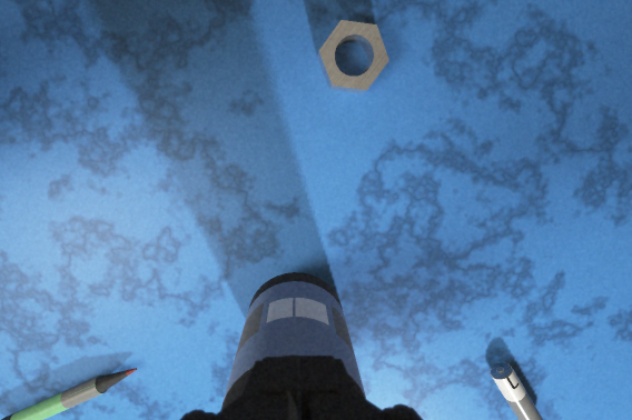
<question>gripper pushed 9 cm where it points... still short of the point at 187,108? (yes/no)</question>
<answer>Yes</answer>
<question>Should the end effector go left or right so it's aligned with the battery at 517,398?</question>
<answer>Right</answer>
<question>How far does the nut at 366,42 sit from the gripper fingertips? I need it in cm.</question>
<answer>~16.9 cm</answer>
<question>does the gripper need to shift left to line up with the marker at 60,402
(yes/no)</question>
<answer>Yes</answer>
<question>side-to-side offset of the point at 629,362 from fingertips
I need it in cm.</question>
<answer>22.6 cm to the right</answer>
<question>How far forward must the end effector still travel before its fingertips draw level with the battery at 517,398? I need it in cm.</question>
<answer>~11.0 cm</answer>
